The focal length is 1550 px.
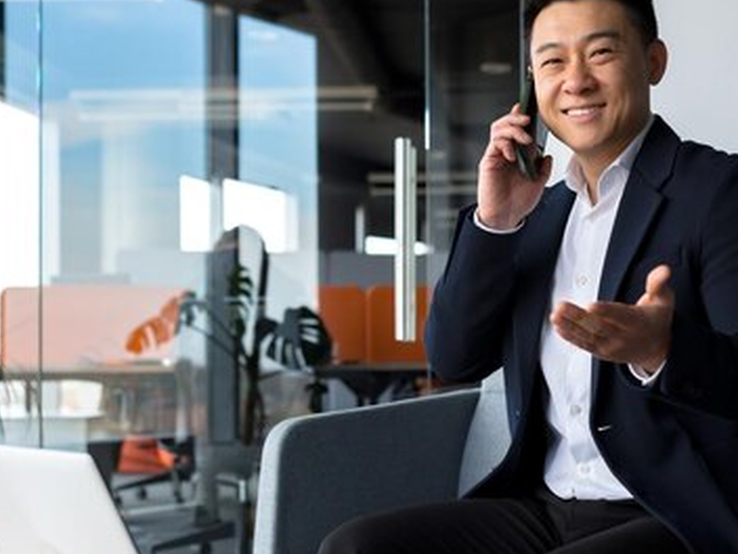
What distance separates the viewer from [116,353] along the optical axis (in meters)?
4.22

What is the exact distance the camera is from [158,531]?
4273 mm

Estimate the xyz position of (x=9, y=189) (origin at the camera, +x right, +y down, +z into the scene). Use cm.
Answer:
(-97, -23, 413)

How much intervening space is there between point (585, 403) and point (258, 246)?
2.12 metres

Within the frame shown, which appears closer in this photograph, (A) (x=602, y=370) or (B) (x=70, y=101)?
(A) (x=602, y=370)

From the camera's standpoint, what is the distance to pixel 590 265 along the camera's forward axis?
230cm

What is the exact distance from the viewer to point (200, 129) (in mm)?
4247

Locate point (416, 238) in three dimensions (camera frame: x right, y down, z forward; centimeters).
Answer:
(13, -11, 424)

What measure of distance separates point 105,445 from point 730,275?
2.54 metres

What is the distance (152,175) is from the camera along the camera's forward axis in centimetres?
421

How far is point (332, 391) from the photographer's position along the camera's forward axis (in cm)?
431

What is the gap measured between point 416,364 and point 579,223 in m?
1.97

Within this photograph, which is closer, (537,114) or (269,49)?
(537,114)

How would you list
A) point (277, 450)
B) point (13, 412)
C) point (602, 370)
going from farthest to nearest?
point (13, 412) → point (277, 450) → point (602, 370)

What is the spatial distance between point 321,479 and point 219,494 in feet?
5.78

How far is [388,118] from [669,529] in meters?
2.34

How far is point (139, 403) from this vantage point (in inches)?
168

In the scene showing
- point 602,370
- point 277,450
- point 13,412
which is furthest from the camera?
point 13,412

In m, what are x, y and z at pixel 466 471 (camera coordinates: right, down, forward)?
(0.18, 0.36, 2.91)

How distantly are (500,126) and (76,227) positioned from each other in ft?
7.18

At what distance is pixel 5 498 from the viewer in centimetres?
164

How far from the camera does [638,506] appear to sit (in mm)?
2223

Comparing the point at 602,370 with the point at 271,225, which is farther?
the point at 271,225
